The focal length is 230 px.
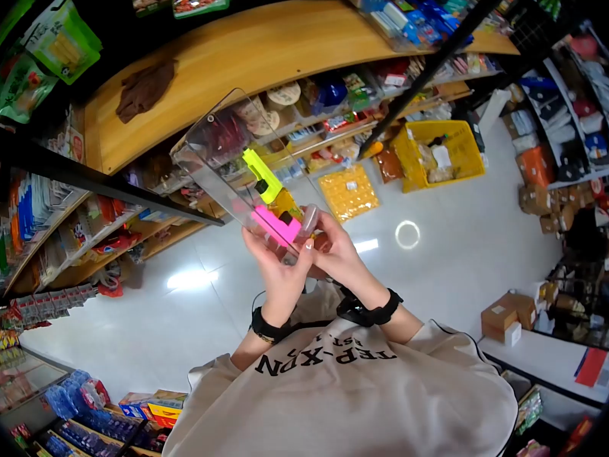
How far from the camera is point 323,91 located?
1.588ft

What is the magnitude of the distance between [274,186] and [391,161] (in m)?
1.18

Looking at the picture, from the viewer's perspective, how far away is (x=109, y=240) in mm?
615

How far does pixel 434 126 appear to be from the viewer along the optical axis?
1.17 meters

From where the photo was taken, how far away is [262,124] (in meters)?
0.54

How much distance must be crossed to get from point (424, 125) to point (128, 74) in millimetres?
1399

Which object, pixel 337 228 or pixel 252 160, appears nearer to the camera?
pixel 252 160

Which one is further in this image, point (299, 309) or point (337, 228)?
point (299, 309)

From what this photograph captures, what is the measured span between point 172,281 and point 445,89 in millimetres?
1887

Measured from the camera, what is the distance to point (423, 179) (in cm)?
112.1

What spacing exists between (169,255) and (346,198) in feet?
3.47

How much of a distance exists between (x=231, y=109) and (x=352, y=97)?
1.115ft

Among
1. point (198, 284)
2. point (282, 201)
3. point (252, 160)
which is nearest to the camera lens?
point (252, 160)

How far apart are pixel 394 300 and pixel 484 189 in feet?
4.74

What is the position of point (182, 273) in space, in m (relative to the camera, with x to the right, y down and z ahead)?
(-0.715, 0.271, 1.229)

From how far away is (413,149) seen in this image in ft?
3.67

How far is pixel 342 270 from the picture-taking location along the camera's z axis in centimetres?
31.0

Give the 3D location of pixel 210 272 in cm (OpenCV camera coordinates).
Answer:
(-52.8, 25.2, 122.6)

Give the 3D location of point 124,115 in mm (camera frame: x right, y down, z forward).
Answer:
(-361, -228, 326)

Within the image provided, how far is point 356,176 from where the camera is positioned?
4.216 ft

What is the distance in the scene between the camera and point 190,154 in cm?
53.7

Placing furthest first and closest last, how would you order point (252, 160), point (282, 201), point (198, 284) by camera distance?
1. point (198, 284)
2. point (282, 201)
3. point (252, 160)

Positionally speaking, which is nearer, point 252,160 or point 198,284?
point 252,160
